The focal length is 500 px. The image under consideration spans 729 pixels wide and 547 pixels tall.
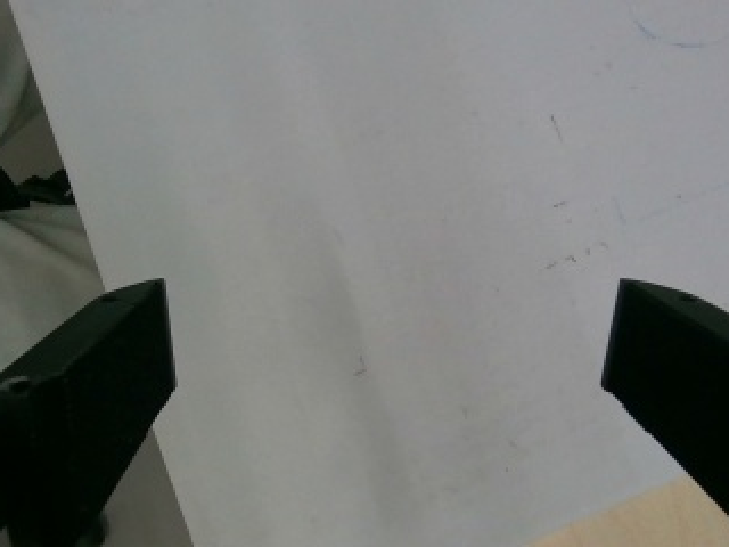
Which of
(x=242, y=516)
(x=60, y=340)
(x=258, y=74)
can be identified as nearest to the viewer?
(x=60, y=340)

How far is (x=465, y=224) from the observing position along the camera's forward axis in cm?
24.8

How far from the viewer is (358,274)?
0.241 m

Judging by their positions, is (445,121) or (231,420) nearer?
(231,420)

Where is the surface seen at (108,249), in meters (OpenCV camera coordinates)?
(-0.124, -0.012, 0.233)

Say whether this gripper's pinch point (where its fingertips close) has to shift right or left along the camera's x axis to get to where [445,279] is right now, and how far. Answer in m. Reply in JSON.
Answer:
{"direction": "right", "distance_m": 0.035}

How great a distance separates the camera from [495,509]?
0.235 m

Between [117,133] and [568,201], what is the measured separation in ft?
0.747

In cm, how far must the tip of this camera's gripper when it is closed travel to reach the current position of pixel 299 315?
13.0

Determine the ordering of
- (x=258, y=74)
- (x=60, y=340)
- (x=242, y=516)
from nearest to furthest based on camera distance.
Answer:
(x=60, y=340) → (x=242, y=516) → (x=258, y=74)

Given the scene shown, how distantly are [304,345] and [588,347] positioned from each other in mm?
139

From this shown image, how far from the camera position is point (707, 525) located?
243 millimetres

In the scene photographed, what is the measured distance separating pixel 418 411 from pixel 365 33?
7.54 inches

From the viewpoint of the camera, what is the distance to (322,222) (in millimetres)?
242

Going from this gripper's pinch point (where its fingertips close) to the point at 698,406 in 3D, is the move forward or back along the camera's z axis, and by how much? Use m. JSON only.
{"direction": "back", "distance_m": 0.033}

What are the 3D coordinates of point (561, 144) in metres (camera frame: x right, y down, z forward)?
(0.100, -0.066, 0.256)

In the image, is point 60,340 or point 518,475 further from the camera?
point 518,475

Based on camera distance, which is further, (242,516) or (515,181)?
(515,181)

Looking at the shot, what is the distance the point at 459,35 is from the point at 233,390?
21.2 cm

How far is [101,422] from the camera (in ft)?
0.229

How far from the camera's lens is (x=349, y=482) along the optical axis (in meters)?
0.231

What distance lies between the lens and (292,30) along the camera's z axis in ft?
0.823

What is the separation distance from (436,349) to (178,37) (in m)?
0.202

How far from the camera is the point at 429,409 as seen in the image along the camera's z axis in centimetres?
23.8

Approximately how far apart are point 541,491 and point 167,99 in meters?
0.263

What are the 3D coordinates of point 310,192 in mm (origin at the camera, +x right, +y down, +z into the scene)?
(-27, -40, 243)

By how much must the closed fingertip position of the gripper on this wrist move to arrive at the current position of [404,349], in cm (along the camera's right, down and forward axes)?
(1.5, 3.0, 12.7)
